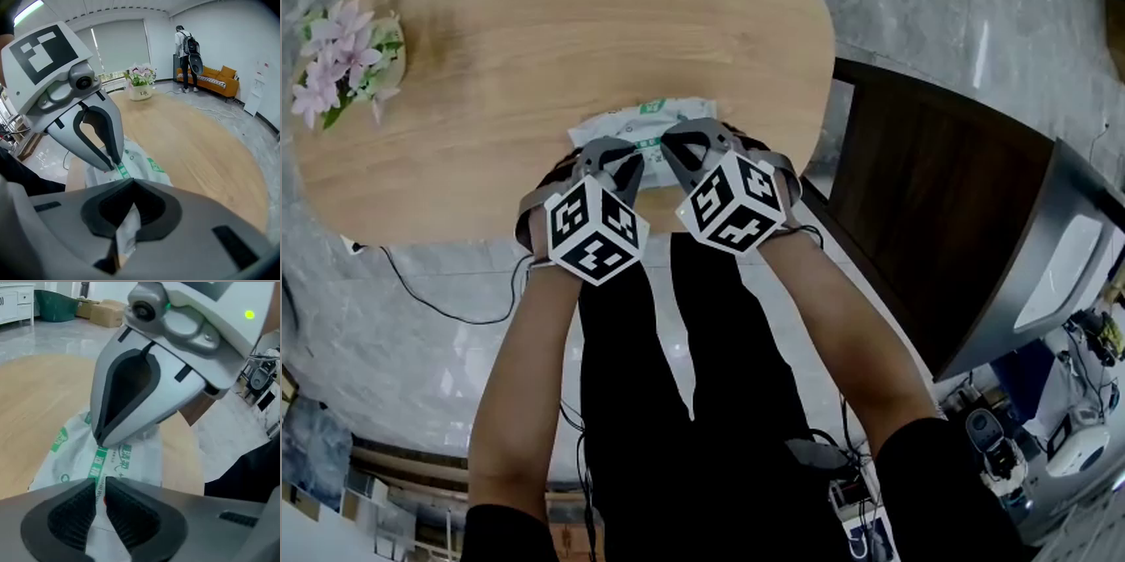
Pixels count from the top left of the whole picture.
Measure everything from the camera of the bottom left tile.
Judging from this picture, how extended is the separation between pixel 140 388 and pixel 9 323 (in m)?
3.298

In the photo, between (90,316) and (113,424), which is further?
(90,316)

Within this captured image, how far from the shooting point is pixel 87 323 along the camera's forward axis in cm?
239.1

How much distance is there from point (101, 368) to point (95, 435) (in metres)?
0.069

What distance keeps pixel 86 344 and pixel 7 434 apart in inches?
73.99

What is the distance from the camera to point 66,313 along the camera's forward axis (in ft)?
6.385

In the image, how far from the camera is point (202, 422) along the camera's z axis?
4.316 ft

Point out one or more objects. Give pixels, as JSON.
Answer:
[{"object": "white film", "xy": [110, 545]}]

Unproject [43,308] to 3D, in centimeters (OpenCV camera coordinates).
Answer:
(-170.2, -227.5, 152.1)

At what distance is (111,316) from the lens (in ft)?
7.927

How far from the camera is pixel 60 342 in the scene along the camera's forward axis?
1331mm

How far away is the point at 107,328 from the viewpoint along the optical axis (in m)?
2.582

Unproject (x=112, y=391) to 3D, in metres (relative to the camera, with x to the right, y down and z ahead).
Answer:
(-0.026, -0.031, 0.123)

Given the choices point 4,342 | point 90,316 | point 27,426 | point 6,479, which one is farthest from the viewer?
point 90,316

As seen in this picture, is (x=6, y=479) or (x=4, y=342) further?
(x=4, y=342)

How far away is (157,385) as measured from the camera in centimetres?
11.2

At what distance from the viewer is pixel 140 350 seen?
0.111 m

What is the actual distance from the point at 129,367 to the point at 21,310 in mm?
2706
